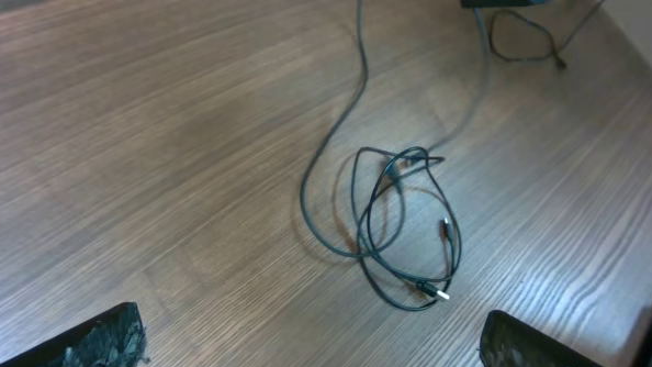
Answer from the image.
So is the small plug @ [427, 287] left of the fingers, or right of them?
right

Is the gripper going to be short of the small plug @ [427, 287] even after moving 510 mm in the direction it points? Reply YES or NO.
NO

